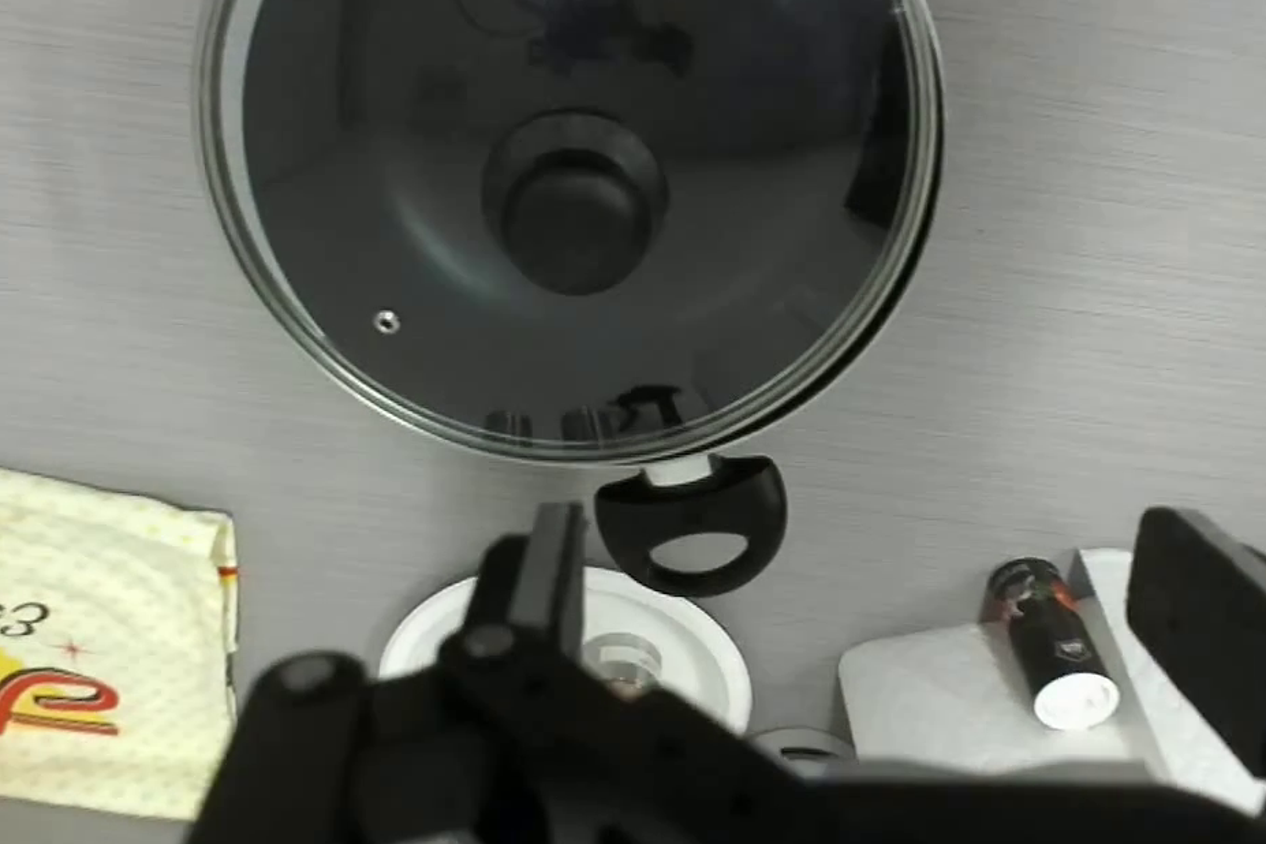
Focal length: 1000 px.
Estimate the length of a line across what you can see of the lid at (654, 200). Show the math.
Real span ~ 24.5 cm
Edges: (212, 200), (936, 200)
Span in pixels = 936 - 212 = 724 px
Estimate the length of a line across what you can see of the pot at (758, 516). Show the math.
Real span ~ 23.5 cm
Edges: (242, 265), (912, 265)
Span in pixels = 912 - 242 = 670 px
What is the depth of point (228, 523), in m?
0.571
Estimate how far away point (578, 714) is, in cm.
9.9
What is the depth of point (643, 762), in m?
0.089
